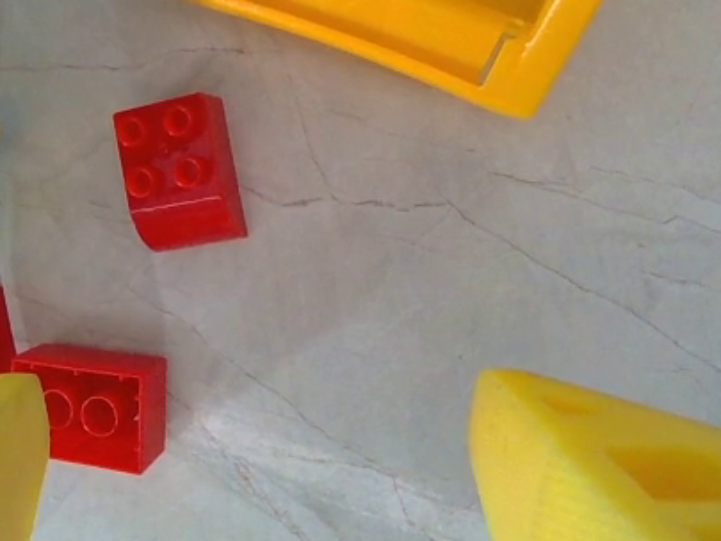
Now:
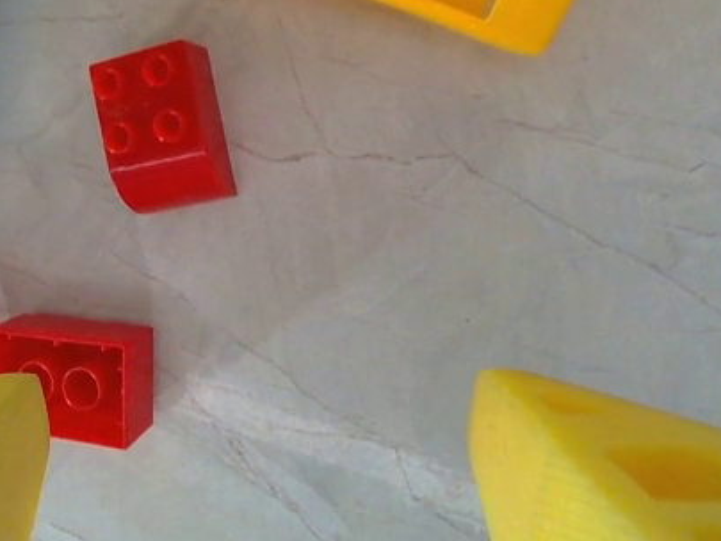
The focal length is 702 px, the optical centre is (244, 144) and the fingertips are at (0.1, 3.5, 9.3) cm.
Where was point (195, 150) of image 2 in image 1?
[211, 194]
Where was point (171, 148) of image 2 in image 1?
[189, 192]
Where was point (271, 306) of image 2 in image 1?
[278, 341]
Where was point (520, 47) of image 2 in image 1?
[512, 111]
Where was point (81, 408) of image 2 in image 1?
[98, 435]
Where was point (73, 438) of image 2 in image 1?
[90, 463]
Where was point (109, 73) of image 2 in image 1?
[132, 122]
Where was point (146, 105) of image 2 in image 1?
[167, 152]
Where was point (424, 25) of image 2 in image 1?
[425, 88]
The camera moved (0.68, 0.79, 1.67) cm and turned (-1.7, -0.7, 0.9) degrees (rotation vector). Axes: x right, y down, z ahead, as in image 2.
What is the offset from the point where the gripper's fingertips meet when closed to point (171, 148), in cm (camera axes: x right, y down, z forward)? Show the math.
In image 1: (189, 192)
Lens distortion: small
Corrected for the turn = (189, 192) rotated by (1.7, 0.7, -0.9) degrees = (198, 172)
Disparity in x = 198 - 171 = 27 px
Pixels from centre = 198 - 244 = -46 px
Depth = (focal length · move right - pixels from centre · move ahead) / disparity = (702 · 0.68 - (-46) · 1.67) / 27 = (477.36 - (-76.82)) / 27 = 554.18 / 27 = 20.5 cm
Right of the camera = (x - centre x) · depth / focal length = (171 - 244) · 20.5 / 702 = -2.1 cm
Down from the camera = (y - centre y) · depth / focal length = (148 - 144) · 20.5 / 702 = 0.1 cm
From the fingertips = (right, down, depth) - fingertips = (-2.1, 0.1, 20.5) - (0.1, 3.5, 9.3) = (-2.2, -3.4, 11.2) cm
If I closed now, would that point be between the fingertips? no
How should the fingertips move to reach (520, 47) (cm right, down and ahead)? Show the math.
In image 1: (512, 111)
Lens distortion: small
Corrected for the turn = (512, 111) rotated by (1.7, 0.7, -0.9) degrees = (522, 86)
Disparity in y = 86 - 47 = 39 px
Pixels from centre = 86 - 144 = -58 px
Depth = (focal length · move down - pixels from centre · move ahead) / disparity = (702 · 0.79 - (-58) · 1.67) / 39 = (554.58 - (-96.86)) / 39 = 651.44 / 39 = 16.7 cm
Right of the camera = (x - centre x) · depth / focal length = (520 - 244) · 16.7 / 702 = 6.6 cm
Down from the camera = (y - centre y) · depth / focal length = (47 - 144) · 16.7 / 702 = -2.3 cm
From the fingertips = (right, down, depth) - fingertips = (6.6, -2.3, 16.7) - (0.1, 3.5, 9.3) = (6.5, -5.8, 7.4) cm
If I closed now, would that point be between the fingertips? no
